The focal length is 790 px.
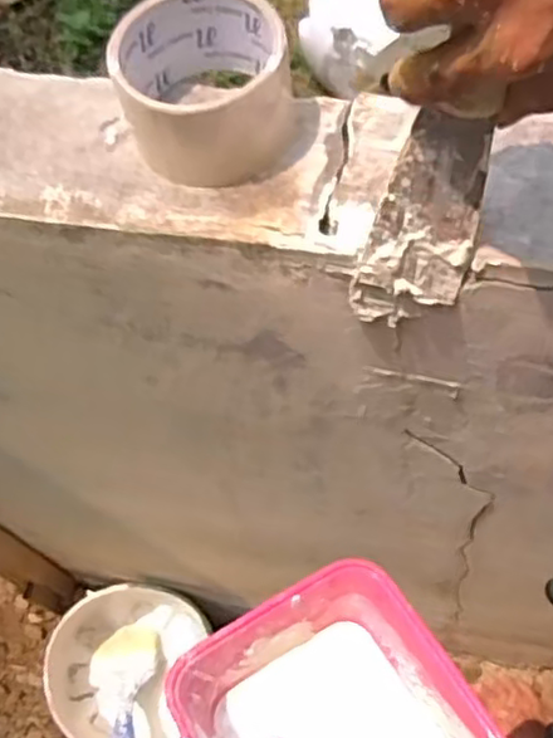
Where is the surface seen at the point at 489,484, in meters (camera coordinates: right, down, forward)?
(0.161, 0.088, 0.582)

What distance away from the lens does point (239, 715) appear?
0.375 metres

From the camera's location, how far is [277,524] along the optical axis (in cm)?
77.1

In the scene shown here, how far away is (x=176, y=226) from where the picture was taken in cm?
40.8

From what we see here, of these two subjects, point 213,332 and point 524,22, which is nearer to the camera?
point 524,22

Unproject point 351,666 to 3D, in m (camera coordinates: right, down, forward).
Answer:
(0.039, 0.156, 0.398)

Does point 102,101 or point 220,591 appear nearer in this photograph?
point 102,101

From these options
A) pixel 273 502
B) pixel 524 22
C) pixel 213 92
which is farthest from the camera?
pixel 273 502

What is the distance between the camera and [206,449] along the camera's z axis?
0.629 m

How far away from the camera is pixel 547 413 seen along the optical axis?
47.3cm

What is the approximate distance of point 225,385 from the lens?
0.527 meters

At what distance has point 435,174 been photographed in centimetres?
35.4

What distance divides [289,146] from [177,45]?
7.9 cm

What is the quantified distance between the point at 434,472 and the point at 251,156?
0.906ft

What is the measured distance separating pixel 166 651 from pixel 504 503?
767 millimetres

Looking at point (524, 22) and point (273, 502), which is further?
point (273, 502)

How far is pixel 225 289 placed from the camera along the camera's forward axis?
0.433 m

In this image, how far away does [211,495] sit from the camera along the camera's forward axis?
0.733 m

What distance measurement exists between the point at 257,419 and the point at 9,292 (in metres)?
0.183

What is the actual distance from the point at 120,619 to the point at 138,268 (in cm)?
93.0

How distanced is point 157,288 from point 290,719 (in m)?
0.241

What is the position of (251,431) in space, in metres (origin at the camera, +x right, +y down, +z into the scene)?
(-0.018, 0.047, 0.581)

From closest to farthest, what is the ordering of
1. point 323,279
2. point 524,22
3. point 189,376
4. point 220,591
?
1. point 524,22
2. point 323,279
3. point 189,376
4. point 220,591
